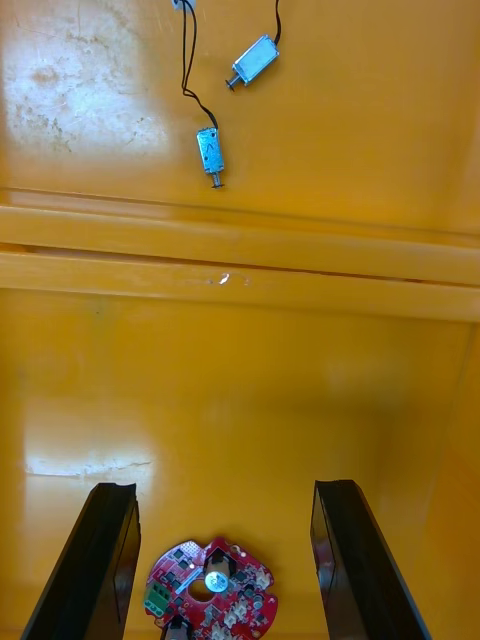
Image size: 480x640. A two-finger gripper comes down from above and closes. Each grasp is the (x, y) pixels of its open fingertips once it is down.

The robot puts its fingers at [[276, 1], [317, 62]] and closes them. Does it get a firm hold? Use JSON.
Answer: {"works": false, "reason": "misses"}

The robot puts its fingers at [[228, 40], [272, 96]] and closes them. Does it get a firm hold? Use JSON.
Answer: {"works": true}

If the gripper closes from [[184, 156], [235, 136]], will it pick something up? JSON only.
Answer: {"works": true}

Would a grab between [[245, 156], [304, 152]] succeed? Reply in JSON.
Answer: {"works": false, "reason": "misses"}

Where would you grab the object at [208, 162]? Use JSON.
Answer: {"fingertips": [[181, 166], [242, 153]]}

